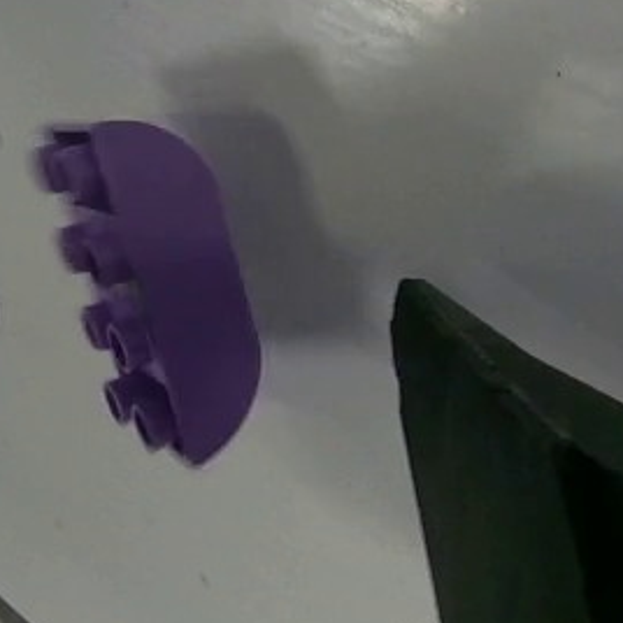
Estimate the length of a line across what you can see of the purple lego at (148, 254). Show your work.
Physical size ≈ 6.6 cm
Opposite edges: (112, 121), (205, 462)
Size in the image = √((205 - 112)² + (462 - 121)²) = 353 px
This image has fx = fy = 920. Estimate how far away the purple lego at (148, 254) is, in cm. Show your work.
Distance from the camera = focal length × physical size / size in the image = 920 × 6.6 / 353 = 17.2 cm
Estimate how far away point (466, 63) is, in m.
0.15
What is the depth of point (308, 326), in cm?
18.7
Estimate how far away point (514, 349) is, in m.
0.11
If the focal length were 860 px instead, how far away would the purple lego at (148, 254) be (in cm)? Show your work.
Distance from the camera = focal length × physical size / size in the image = 860 × 6.6 / 353 = 16.1 cm
